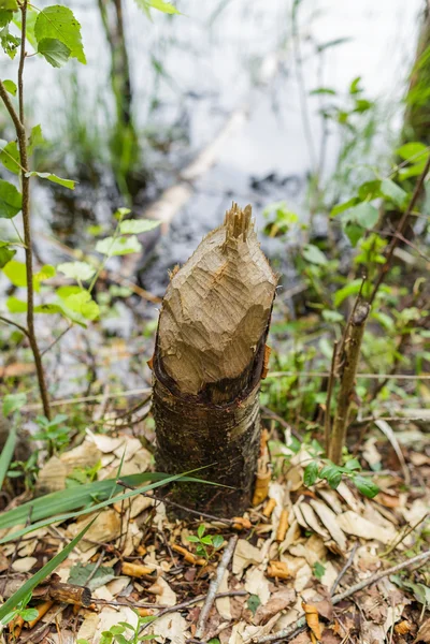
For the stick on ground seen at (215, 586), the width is 0.01 m.
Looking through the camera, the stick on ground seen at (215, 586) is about 0.75 m away.
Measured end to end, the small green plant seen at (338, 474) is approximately 0.09 m.
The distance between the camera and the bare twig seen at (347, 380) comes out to 0.88 m.
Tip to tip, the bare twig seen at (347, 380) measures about 0.23 m.
